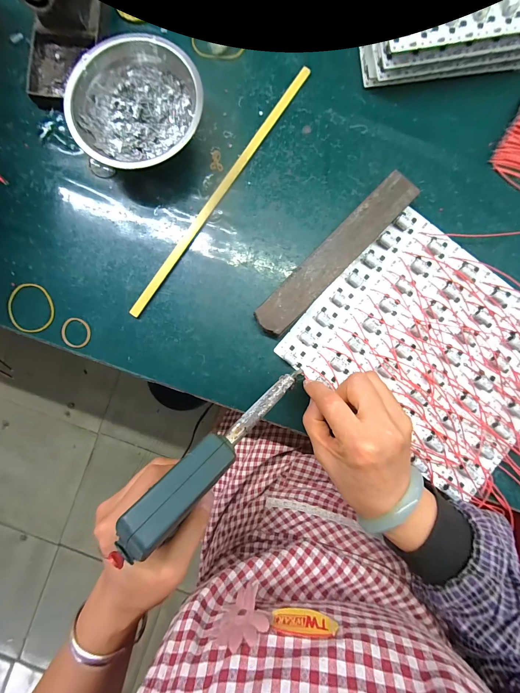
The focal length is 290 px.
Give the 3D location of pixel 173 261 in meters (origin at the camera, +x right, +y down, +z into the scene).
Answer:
(-0.090, -0.088, 0.301)

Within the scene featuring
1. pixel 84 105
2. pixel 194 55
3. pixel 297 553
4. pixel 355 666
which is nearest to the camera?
pixel 355 666

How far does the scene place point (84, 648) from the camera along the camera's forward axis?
0.23 m

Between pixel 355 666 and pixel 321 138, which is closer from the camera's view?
pixel 355 666

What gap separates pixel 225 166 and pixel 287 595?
40.5 centimetres

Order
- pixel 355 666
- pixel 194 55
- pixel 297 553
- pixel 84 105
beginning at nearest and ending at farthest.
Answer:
1. pixel 355 666
2. pixel 297 553
3. pixel 84 105
4. pixel 194 55

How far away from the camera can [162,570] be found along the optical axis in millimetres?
205

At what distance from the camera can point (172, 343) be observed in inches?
11.63

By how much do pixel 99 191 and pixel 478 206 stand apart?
39.9 cm

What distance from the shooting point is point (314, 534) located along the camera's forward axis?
29.9 cm

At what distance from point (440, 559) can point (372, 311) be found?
0.716ft

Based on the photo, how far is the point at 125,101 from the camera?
0.991 feet

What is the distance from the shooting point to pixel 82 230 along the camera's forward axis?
306 mm

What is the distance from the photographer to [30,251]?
30.3 cm

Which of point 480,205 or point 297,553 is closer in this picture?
point 297,553

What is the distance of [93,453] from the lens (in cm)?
101.7

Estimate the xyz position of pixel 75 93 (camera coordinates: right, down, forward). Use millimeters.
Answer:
(-177, -243, 278)

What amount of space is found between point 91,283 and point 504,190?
0.44m

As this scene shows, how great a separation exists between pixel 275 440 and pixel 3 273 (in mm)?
357

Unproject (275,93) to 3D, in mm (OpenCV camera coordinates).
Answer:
(16, -270, 310)

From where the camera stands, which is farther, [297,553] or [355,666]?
[297,553]

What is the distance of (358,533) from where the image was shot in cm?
30.4

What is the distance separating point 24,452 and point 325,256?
1.25 m
